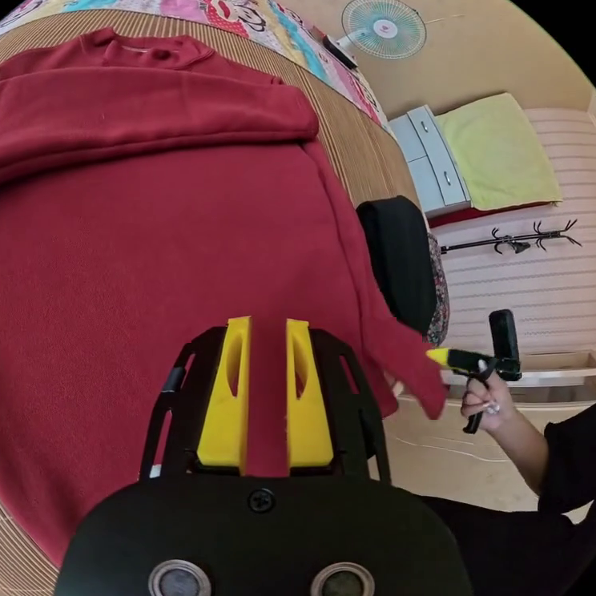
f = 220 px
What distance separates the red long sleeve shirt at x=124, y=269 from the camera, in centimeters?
12 centimeters.
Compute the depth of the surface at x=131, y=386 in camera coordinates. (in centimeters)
Close to 11 centimeters.
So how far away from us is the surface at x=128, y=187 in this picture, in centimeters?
Roughly 12 centimeters.
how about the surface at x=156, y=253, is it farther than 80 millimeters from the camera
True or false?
True.
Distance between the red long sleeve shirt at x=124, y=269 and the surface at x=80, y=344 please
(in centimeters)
They're about 6 centimeters apart.
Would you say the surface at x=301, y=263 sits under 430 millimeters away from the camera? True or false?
True.
